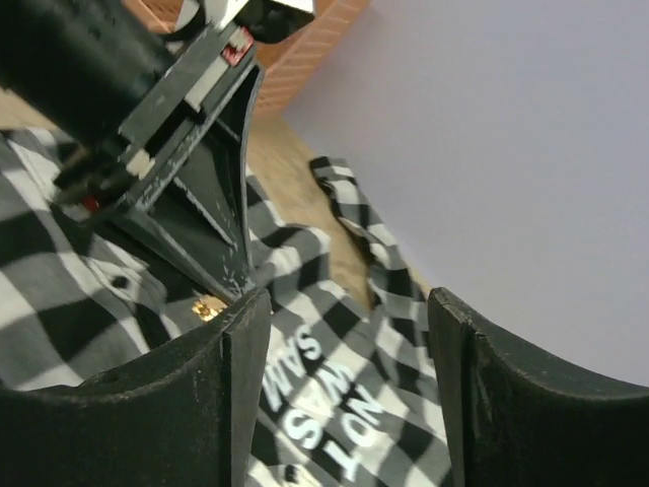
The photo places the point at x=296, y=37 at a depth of 564mm.
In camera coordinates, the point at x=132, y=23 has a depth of 179mm.
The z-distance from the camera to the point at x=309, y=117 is 761mm.
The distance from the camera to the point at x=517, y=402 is 67mm.
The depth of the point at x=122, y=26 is 174mm.
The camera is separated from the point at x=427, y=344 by 582mm.
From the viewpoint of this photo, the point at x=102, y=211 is 189mm away.
